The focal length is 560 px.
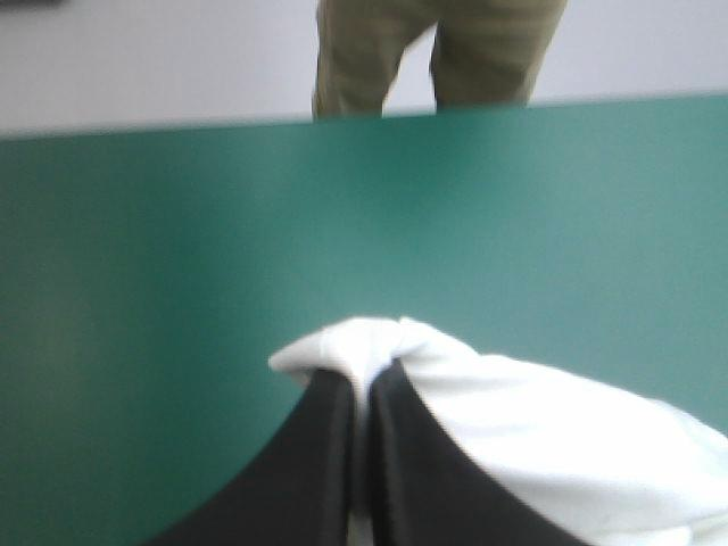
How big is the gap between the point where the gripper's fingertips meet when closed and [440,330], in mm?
409

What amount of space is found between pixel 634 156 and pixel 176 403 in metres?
0.554

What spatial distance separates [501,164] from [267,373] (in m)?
0.344

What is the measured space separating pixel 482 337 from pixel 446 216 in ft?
0.450

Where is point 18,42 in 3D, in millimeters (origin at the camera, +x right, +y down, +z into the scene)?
(-1116, -665, 1863)

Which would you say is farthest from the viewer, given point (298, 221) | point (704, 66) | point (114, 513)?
point (704, 66)

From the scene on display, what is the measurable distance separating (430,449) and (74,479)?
44.2cm

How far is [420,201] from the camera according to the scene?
0.597m

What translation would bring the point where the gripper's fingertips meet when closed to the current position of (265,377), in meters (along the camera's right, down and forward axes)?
(-0.082, 0.082, 0.364)

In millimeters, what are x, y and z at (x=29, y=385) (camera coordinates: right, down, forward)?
(-270, 115, 465)

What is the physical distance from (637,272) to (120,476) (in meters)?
0.504

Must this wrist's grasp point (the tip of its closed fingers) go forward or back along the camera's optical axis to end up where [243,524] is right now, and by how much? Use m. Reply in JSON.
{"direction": "back", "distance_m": 0.059}

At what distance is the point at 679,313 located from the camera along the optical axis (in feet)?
1.795

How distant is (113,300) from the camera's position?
0.510 metres

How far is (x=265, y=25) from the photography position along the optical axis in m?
2.014

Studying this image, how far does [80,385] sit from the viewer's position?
468mm

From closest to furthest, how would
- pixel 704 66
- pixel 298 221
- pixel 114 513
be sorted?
pixel 114 513, pixel 298 221, pixel 704 66

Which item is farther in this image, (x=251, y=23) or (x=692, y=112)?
(x=251, y=23)

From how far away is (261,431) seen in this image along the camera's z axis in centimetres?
45.9

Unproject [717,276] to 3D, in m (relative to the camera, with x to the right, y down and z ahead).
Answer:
(0.361, 0.032, 0.573)

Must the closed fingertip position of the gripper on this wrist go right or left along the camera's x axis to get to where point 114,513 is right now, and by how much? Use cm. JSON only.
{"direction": "left", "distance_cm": 18.2}

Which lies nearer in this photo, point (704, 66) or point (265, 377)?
point (265, 377)

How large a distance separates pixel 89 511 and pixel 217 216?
0.275 metres

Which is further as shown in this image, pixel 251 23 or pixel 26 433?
pixel 251 23

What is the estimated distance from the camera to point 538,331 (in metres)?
0.526

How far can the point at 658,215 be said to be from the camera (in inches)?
24.02

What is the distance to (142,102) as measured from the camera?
177.6cm
